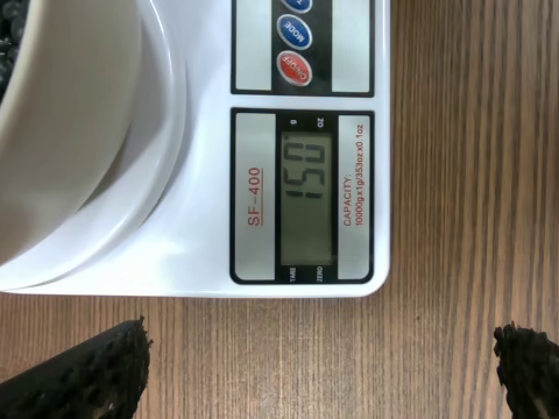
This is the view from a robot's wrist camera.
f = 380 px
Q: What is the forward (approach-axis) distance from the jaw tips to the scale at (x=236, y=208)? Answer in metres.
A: 0.060 metres
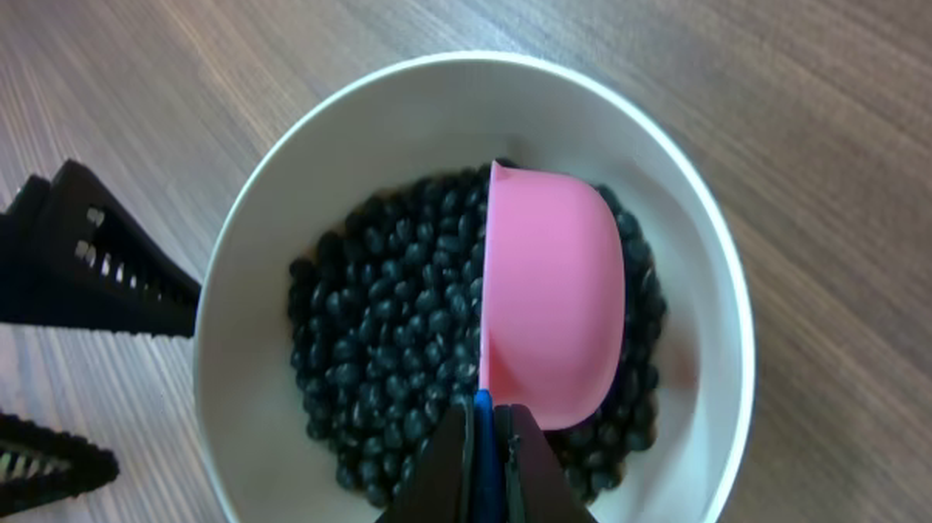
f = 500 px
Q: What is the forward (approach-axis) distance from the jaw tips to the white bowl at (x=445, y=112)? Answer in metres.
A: 0.101 metres
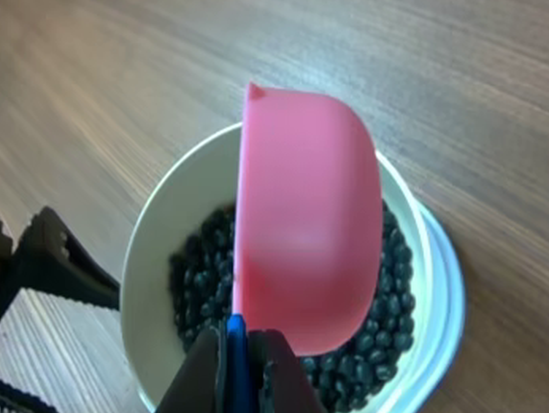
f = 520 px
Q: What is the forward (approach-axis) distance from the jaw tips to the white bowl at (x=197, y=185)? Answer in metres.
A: 0.193 metres
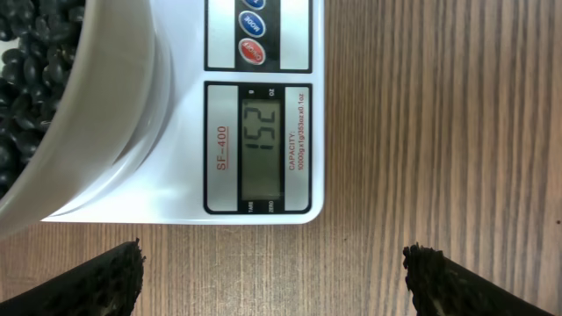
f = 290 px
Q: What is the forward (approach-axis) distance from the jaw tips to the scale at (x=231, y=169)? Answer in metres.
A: 0.058 metres
